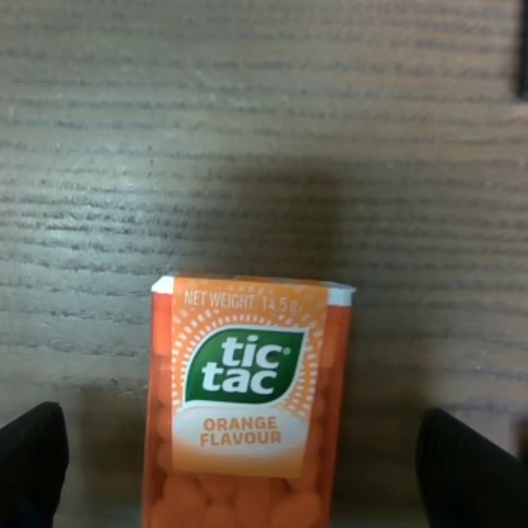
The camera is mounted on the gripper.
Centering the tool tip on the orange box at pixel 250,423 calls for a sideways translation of 4 millimetres right.
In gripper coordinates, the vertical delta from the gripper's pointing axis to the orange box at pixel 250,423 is 18 millimetres up.
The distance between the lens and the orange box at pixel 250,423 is 76 millimetres.
